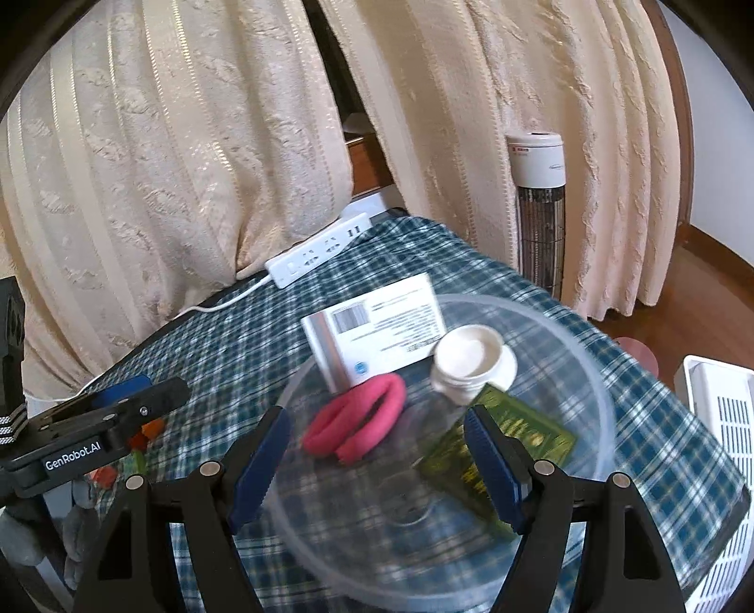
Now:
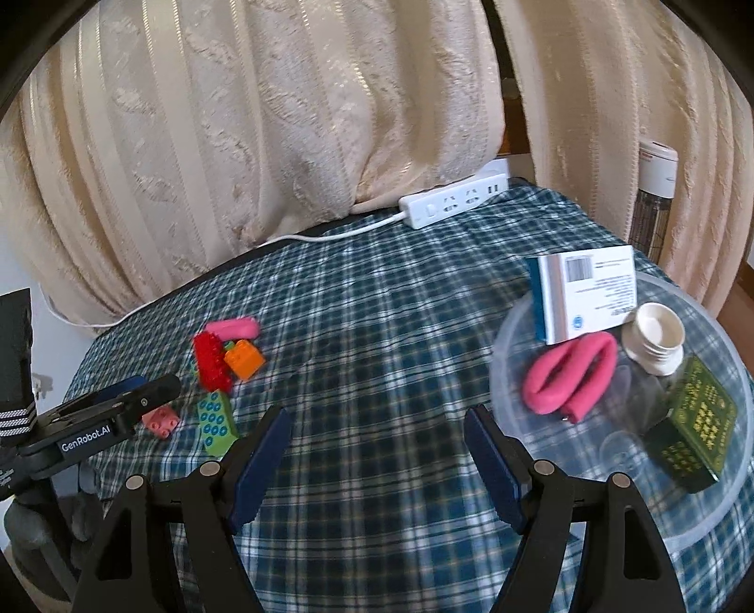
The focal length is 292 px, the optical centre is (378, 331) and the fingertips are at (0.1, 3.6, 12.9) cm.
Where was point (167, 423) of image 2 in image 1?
[109, 478]
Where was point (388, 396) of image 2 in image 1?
[226, 446]
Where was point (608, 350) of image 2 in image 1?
[391, 391]
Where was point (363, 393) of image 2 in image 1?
[213, 444]
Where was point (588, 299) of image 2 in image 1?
[370, 343]
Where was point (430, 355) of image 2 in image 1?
[256, 410]
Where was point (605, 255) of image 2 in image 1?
[386, 294]
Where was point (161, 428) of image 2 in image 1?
[105, 482]
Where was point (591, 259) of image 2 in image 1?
[365, 304]
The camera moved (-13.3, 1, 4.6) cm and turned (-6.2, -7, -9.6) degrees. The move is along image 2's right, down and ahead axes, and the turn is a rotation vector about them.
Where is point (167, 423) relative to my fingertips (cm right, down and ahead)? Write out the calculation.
Match in image 1: (109, 478)
Lens distortion: too large to triangulate
Depth ≈ 23.1 cm
Right of the camera ≈ -21.9 cm
Down from the camera ≈ 9.5 cm
From the fingertips = (right, down, depth) - fingertips = (-21.9, 9.5, 23.1) - (0.1, 3.6, 12.9) = (-22.0, 5.9, 10.2) cm
Between the fingers? no
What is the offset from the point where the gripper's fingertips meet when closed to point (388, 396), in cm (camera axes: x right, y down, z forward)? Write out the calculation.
Match in image 1: (226, 446)
Lens distortion: too large to triangulate
Depth ≈ 21.1 cm
Right of the camera = (x - centre x) × depth / focal length = (388 - 378) × 21.1 / 292 = 0.7 cm
Down from the camera = (y - centre y) × depth / focal length = (396 - 331) × 21.1 / 292 = 4.7 cm
From the fingertips = (right, down, depth) - fingertips = (0.7, 4.7, 21.1) - (0.1, 3.6, 12.9) = (0.6, 1.1, 8.2) cm
Between the fingers? no
